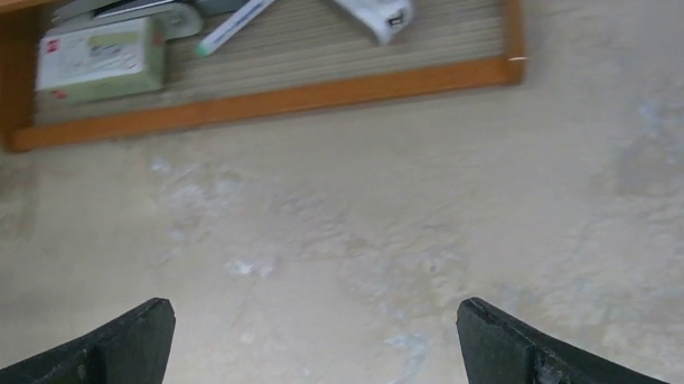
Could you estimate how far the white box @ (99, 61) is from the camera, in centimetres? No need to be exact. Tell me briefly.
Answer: The white box @ (99, 61) lies at roughly 42 centimetres from the camera.
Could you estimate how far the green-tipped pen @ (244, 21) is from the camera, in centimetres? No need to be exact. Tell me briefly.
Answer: The green-tipped pen @ (244, 21) lies at roughly 43 centimetres from the camera.
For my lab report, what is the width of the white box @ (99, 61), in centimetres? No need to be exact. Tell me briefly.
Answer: The white box @ (99, 61) is approximately 6 centimetres in width.
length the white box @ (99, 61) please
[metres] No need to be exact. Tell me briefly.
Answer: Physically, the white box @ (99, 61) is about 0.12 metres in length.
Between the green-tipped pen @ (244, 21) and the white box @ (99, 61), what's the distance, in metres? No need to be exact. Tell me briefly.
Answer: The estimated distance from the white box @ (99, 61) to the green-tipped pen @ (244, 21) is 0.13 metres.
